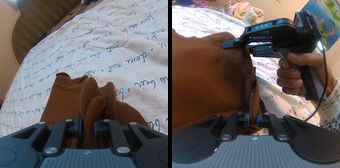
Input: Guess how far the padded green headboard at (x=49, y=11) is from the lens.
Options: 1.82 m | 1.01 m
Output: 1.01 m
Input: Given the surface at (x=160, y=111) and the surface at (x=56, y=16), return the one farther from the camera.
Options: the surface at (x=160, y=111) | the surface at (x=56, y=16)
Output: the surface at (x=56, y=16)
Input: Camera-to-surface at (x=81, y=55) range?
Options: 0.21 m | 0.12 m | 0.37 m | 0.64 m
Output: 0.37 m
